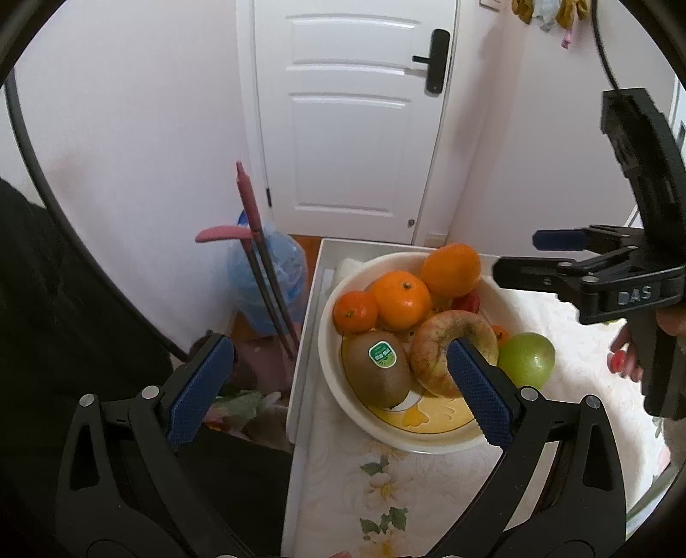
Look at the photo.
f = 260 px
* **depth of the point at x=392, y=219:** 130.6 cm
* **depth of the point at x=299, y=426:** 17.5 cm
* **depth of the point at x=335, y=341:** 20.8 cm
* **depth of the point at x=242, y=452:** 28.8 cm
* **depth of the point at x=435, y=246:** 140.6 cm
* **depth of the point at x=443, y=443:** 14.8 cm
